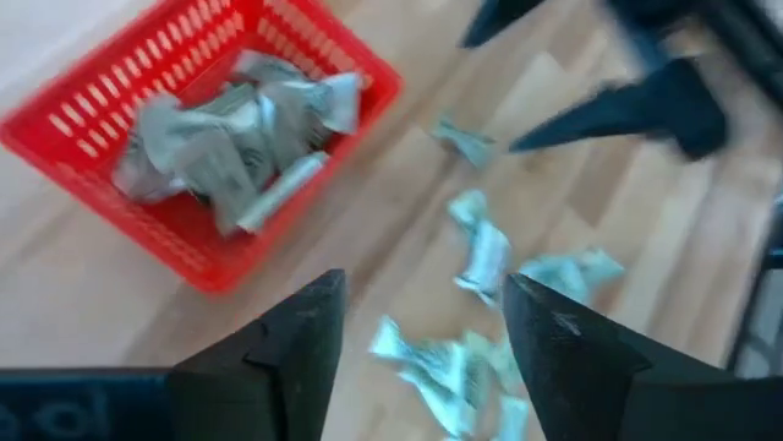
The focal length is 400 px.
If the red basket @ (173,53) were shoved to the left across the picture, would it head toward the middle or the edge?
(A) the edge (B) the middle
A
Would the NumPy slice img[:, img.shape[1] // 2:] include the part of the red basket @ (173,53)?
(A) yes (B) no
B
